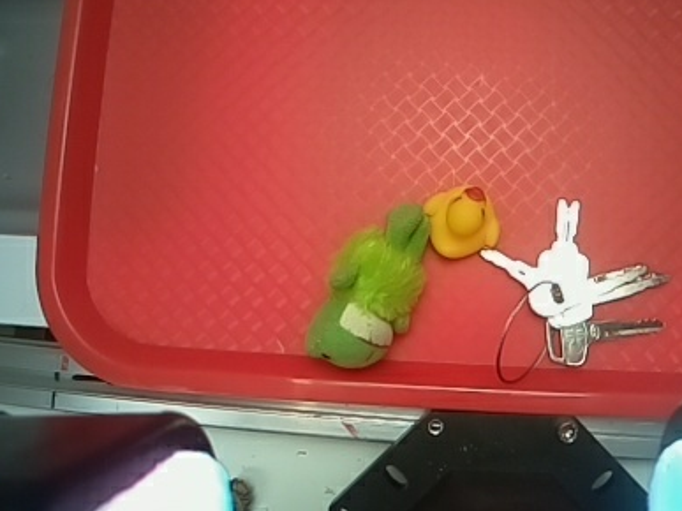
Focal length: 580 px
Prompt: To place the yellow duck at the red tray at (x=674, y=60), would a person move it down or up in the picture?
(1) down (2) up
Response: (2)

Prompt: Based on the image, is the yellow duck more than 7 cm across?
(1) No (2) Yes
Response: (1)

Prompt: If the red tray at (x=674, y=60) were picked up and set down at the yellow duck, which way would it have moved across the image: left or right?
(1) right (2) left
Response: (2)

